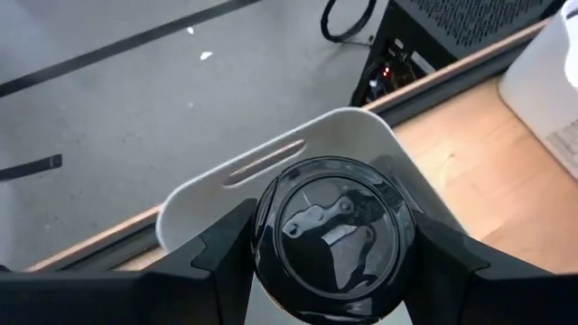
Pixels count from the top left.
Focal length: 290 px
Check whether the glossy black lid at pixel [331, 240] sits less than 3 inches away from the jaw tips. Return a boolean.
true
